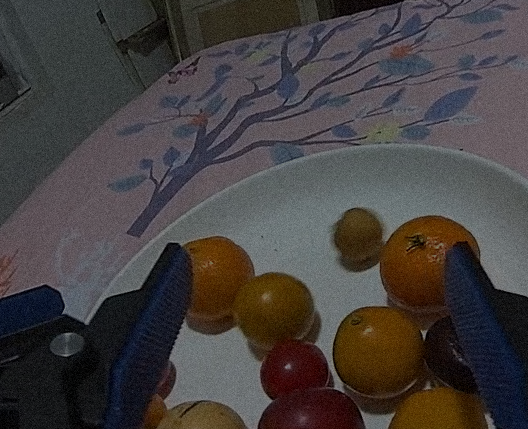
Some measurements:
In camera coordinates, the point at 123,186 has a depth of 18 inches.
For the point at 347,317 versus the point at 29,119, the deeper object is the point at 29,119.
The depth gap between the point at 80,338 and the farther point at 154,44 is 61 inches.
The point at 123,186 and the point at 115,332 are 16 inches apart.
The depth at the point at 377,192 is 11 inches.
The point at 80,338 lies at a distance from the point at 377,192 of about 9 inches.
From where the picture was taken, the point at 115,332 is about 3 inches away.
